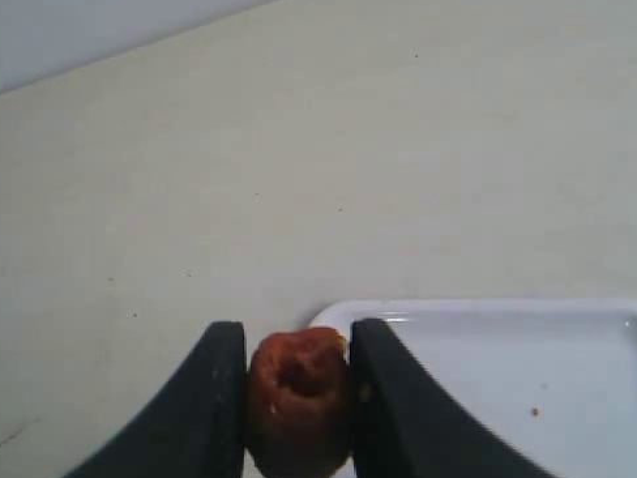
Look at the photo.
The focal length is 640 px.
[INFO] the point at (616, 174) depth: 34 cm
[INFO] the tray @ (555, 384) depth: 32 cm
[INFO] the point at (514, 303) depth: 33 cm
